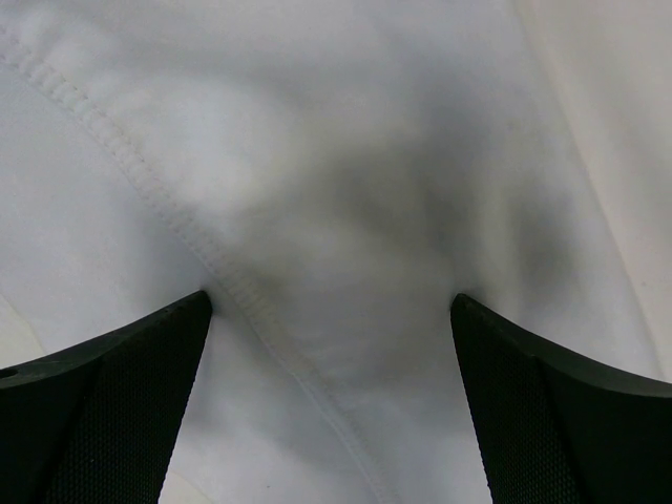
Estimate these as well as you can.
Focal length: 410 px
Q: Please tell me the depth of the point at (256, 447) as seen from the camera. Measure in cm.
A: 17.4 centimeters
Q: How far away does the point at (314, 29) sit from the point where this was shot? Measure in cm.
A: 11.5 centimeters
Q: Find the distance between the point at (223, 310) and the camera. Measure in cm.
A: 14.2 centimeters
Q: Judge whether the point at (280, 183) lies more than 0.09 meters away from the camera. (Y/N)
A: Y
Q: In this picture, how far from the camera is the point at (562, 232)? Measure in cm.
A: 13.7 centimeters
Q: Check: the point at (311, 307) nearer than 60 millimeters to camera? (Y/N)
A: N
